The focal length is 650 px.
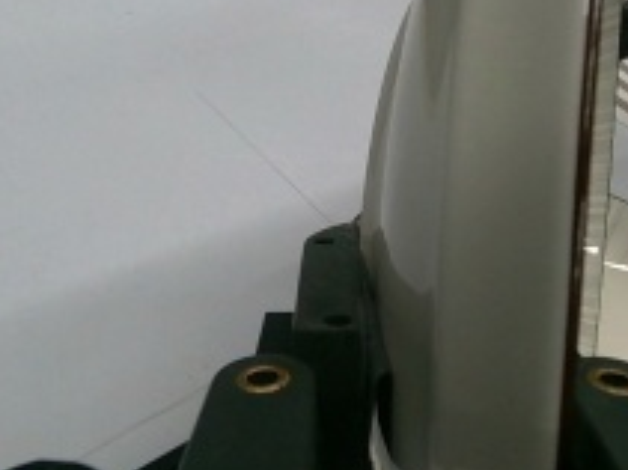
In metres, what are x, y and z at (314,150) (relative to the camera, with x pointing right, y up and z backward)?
(0.000, 0.040, -0.305)

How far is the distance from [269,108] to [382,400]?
0.25 meters

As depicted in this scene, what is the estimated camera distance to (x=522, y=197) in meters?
0.06

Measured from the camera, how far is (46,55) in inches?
12.31

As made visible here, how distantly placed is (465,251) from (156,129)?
0.25m

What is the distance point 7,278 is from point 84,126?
0.09m

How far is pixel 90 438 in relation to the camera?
18.8cm

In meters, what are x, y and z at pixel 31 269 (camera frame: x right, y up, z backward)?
(-0.097, -0.012, -0.225)

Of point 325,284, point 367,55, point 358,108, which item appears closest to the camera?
point 325,284

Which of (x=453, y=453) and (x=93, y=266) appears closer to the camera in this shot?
(x=453, y=453)

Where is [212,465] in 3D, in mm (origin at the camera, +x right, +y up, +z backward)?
(-10, -22, -61)

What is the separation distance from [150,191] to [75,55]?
3.91 inches

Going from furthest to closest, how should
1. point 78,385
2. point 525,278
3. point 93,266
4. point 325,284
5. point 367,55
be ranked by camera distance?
point 367,55 → point 93,266 → point 78,385 → point 325,284 → point 525,278

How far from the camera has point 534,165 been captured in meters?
0.06

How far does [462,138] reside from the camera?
6.3 cm

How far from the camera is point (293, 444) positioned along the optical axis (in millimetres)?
64

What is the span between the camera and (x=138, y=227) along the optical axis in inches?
9.80

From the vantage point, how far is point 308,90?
337 millimetres

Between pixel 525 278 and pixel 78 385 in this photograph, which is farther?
pixel 78 385

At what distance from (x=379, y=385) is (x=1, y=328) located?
0.16m

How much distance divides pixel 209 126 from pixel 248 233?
0.226 feet

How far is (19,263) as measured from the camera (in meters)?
0.23

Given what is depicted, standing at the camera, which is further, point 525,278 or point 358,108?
point 358,108
